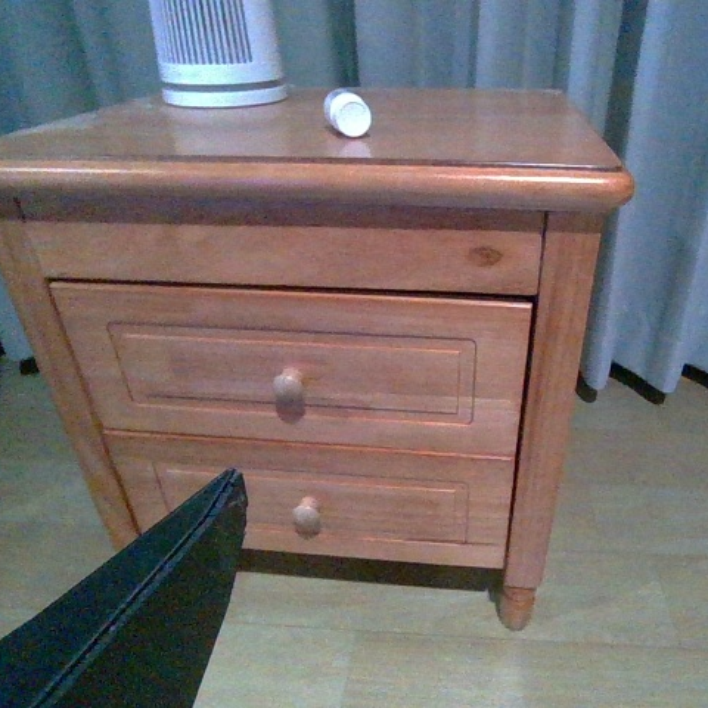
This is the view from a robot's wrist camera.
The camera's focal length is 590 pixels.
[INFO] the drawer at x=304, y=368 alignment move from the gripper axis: 4.6in to the left, 7.1in down.
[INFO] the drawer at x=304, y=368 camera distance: 19.2in.
